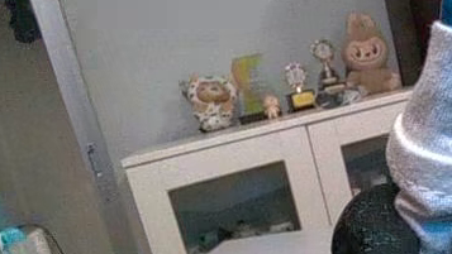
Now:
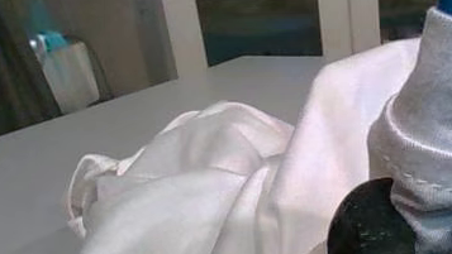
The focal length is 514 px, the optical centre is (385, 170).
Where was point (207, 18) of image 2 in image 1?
[179, 205]
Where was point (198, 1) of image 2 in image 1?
[170, 193]
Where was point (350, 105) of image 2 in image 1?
out of view
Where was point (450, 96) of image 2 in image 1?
moved
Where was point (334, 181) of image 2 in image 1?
out of view
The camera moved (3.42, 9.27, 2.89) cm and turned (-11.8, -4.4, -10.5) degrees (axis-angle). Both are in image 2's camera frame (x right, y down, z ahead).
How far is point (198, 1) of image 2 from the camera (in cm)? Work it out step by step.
Match in image 1: (170, 193)
Lens distortion: small
With the camera's turn undone = (170, 193) rotated by (11.8, 4.4, 10.5) degrees = (220, 52)
Parallax in y = 52 - 1 = 51 px
Pixels from centre = 52 - 170 = -118 px
Depth = (focal length × move down - pixels from centre × move ahead) / parallax = (514 × 9.27 - (-118) × 2.89) / 51 = (4764.78 - (-341.02)) / 51 = 5105.8 / 51 = 100.1 cm
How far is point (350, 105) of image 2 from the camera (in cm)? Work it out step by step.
Match in image 1: out of view, so can't triangulate
Estimated depth ≈ 23.4 cm
